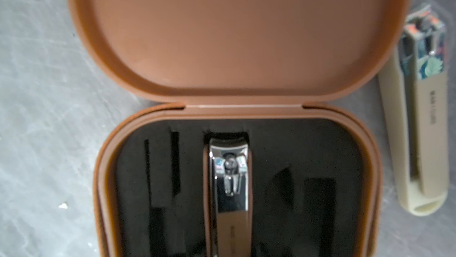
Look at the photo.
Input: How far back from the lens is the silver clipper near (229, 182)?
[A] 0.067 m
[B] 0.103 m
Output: A
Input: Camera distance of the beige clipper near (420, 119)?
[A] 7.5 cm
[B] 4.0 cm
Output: A
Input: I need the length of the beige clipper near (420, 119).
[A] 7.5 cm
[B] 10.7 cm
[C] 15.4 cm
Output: A
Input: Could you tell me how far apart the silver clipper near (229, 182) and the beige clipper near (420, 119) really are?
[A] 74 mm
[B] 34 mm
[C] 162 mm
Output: A
